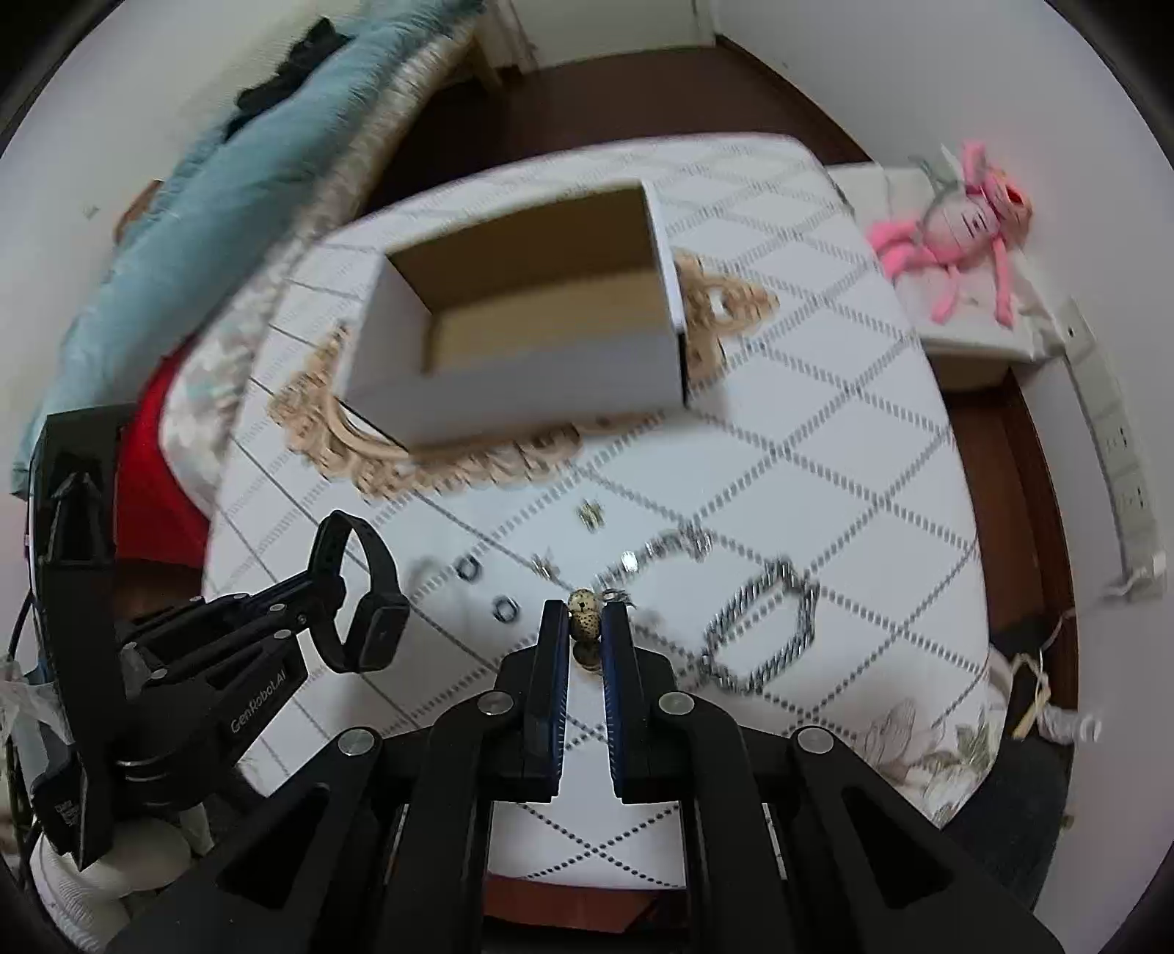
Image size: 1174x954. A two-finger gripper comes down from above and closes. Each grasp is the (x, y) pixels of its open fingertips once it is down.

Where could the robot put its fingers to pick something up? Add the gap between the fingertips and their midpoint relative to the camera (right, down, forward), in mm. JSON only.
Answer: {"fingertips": [[616, 272], [712, 261]], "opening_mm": 54, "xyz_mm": [44, -126, 219]}

